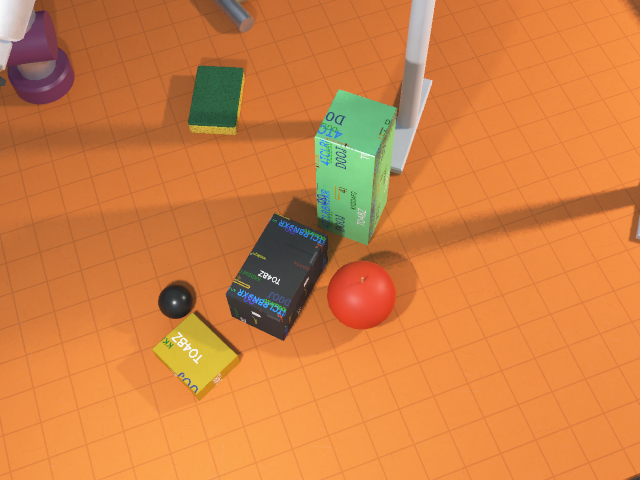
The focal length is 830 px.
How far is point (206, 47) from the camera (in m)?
1.229
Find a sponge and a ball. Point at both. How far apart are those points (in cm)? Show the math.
Sponge: pixel (216, 100), depth ≈ 115.4 cm
Ball: pixel (175, 301), depth ≈ 99.8 cm
Difference in the image plane ≈ 26.9 cm
Depth difference = 115.4 − 99.8 = 15.6 cm
Straight-line distance = √(difference in the image plane² + depth difference²) = √(26.9² + 15.6²) = 31.1 cm
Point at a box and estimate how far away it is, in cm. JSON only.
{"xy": [353, 165], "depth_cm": 92.1}
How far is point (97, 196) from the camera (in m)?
1.114
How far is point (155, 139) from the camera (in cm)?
115.5
